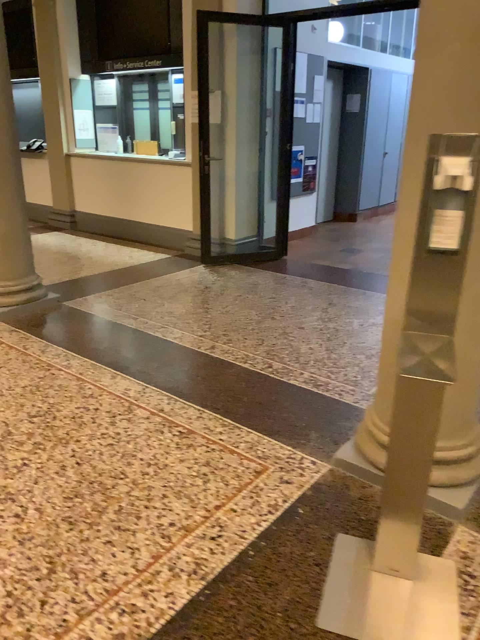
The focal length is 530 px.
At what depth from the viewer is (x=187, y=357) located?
327cm

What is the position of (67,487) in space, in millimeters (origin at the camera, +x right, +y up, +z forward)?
(-672, -684, 2082)

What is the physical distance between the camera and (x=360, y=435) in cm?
220

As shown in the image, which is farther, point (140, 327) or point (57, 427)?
point (140, 327)

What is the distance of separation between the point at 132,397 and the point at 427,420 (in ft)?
5.64

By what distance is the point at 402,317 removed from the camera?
1.52 m

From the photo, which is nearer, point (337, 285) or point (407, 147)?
point (407, 147)

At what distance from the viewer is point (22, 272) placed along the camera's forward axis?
404 centimetres

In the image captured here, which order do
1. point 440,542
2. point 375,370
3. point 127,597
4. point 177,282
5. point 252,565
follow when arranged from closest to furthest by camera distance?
point 127,597 < point 252,565 < point 440,542 < point 375,370 < point 177,282

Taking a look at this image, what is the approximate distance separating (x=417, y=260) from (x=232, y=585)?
1.13m

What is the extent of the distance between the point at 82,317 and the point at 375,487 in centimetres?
254

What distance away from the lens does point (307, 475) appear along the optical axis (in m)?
2.18

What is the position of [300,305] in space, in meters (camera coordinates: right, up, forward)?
(0.49, 0.06, 4.23)

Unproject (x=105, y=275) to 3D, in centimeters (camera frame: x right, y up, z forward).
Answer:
(-124, 35, 493)

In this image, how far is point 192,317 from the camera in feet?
12.9

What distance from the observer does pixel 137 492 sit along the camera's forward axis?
81.3 inches

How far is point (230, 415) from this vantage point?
8.63 ft

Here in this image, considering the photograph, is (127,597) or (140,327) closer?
(127,597)

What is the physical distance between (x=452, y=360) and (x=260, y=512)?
97 centimetres

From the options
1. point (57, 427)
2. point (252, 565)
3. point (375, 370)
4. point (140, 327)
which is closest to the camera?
point (252, 565)

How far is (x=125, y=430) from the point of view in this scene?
2.49 m

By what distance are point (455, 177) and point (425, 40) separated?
78 cm

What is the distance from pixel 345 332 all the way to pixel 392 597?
7.17 feet
